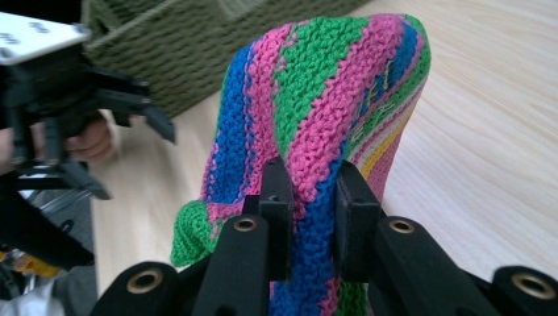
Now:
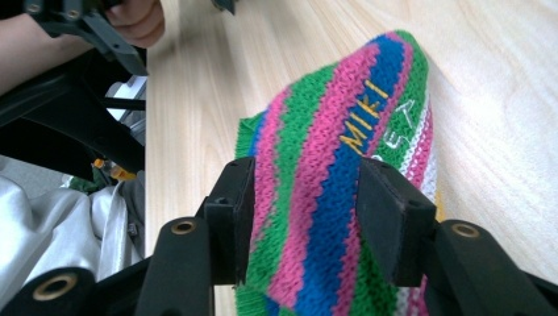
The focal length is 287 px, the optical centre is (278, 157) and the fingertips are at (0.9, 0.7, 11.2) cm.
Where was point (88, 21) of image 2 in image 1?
[63, 167]
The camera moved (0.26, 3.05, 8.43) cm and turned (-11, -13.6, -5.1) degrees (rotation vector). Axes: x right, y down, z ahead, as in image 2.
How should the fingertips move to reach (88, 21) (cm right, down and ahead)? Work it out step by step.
Same point in image 1: (63, 167)
Lens distortion: small
Without the rotation = (63, 167) rotated by (11, 13.6, 5.1) degrees = (155, 99)
Disparity in y = 99 − 21 = 78 px
Pixels from centre = 99 − 157 = -58 px
Depth = (focal length × move down − pixels from centre × move ahead) ÷ disparity = (287 × 3.05 − (-58) × 8.43) ÷ 78 = (875.35 − (-488.94)) ÷ 78 = 1364.29 ÷ 78 = 17.5 cm
Right of the camera = (x − centre x) × depth ÷ focal length = (88 − 278) × 17.5 ÷ 287 = -11.6 cm
Down from the camera = (y − centre y) × depth ÷ focal length = (21 − 157) × 17.5 ÷ 287 = -8.3 cm
Offset = (right, down, depth) − fingertips = (-11.6, -8.3, 17.5) − (0.9, 0.7, 11.2) = (-12.5, -9.0, 6.3) cm
Would the fingertips close on that exact spot? no
